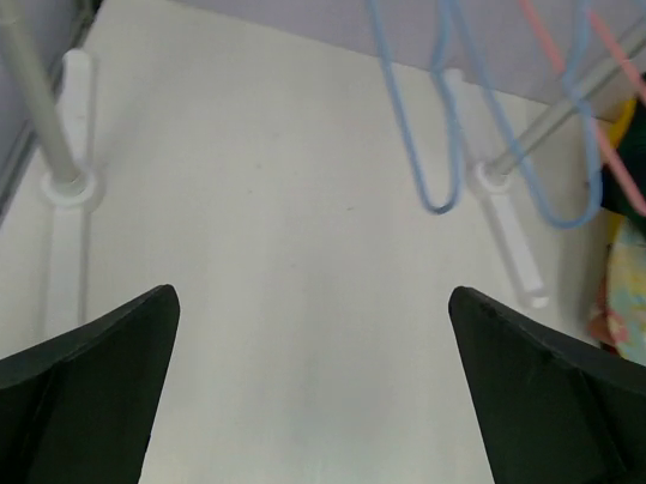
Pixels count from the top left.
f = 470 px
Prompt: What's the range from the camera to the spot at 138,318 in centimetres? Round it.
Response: 12 centimeters

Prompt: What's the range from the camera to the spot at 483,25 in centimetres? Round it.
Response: 64 centimeters

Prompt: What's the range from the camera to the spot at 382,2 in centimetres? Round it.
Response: 62 centimeters

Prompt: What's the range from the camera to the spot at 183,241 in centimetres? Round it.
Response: 53 centimeters

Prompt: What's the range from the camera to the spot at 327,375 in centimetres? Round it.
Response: 51 centimeters

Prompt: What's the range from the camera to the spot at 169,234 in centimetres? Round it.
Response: 53 centimeters

